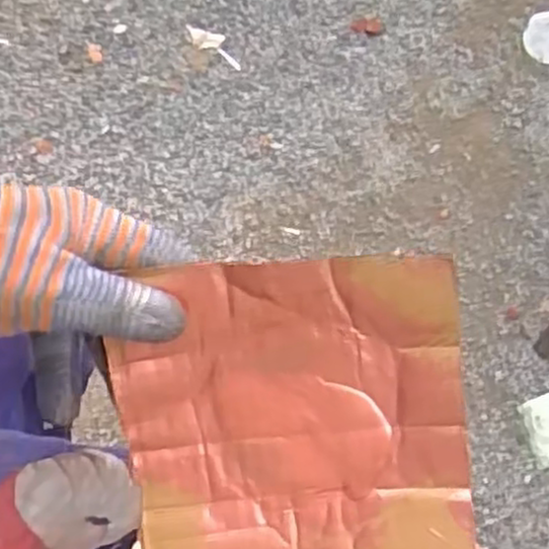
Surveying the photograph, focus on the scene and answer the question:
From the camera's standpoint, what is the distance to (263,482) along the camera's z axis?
1.153ft

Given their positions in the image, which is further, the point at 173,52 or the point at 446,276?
the point at 173,52

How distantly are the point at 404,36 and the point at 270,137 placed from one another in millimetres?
343

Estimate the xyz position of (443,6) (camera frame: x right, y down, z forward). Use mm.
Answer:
(336, -530, 1484)

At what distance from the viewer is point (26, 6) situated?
157.3cm

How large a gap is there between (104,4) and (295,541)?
1.447 meters

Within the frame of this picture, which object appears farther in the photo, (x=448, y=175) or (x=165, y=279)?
(x=448, y=175)

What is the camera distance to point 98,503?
470 mm

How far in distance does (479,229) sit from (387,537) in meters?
0.983

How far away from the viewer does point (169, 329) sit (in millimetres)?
317

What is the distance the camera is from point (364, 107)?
54.63 inches

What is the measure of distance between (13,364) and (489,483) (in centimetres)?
75.7

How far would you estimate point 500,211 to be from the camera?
126.5 cm

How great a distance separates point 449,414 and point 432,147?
1.063 m

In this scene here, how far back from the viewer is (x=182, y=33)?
1521mm

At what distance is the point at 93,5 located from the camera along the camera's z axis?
5.183 feet

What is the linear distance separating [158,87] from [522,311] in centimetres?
80.2

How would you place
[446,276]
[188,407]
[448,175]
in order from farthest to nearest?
1. [448,175]
2. [188,407]
3. [446,276]

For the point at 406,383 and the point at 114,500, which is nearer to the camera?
the point at 406,383

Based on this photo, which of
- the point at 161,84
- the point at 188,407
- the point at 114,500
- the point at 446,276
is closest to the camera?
the point at 446,276

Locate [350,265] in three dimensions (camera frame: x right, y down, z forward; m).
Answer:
(0.032, -0.004, 0.317)

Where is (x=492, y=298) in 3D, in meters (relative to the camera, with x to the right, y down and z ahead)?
(0.357, 0.040, 1.203)

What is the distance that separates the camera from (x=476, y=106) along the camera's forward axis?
1370mm
